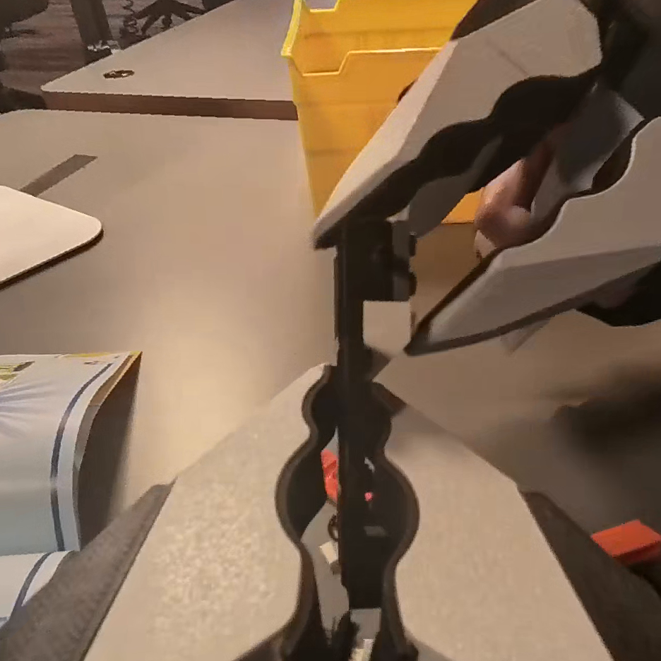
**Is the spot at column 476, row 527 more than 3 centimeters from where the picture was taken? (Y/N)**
Y.

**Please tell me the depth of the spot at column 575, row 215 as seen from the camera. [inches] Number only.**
5.3

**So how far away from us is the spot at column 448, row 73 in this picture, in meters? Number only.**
0.150

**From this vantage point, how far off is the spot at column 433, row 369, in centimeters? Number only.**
27.3

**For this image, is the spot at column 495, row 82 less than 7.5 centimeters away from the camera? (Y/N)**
N.

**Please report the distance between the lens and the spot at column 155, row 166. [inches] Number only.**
20.5

